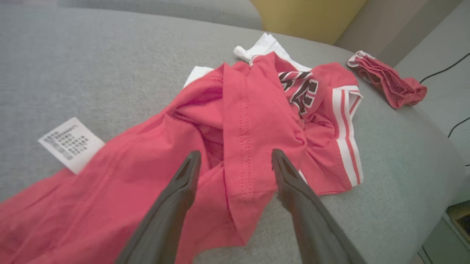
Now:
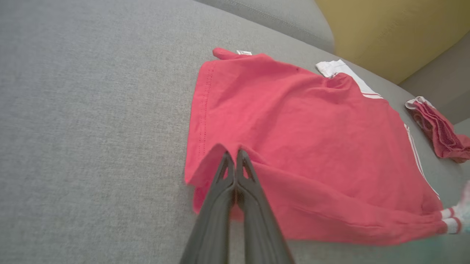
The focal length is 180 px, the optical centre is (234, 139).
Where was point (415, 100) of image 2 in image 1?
[356, 56]
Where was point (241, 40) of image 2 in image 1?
[131, 40]
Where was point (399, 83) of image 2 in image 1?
[335, 42]
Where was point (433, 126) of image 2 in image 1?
[380, 78]
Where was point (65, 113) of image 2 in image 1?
out of view
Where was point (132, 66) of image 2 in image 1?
out of view
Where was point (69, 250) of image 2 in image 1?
out of view
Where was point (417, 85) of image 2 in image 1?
[353, 40]
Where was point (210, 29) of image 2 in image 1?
[82, 38]
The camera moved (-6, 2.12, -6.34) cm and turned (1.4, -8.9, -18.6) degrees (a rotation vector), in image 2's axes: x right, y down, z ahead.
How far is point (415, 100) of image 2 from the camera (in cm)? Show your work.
In image 1: (356, 56)
Lens distortion: too large to triangulate
Depth ≈ 39.7 cm
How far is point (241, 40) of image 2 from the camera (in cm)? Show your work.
In image 1: (131, 40)
Lens distortion: small
Without the rotation = (131, 40) rotated by (-1.4, 8.9, 18.6) degrees = (199, 30)
Parallax in x = 199 - 241 = -42 px
Pixels from centre = 199 - 234 = -35 px
Depth = (focal length × move right - pixels from centre × move ahead) / parallax = (180 × (-6) - (-35) × (-6.34)) / (-42) = (-1080 - 221.9) / (-42) = -1301.9 / (-42) = 31.0 cm
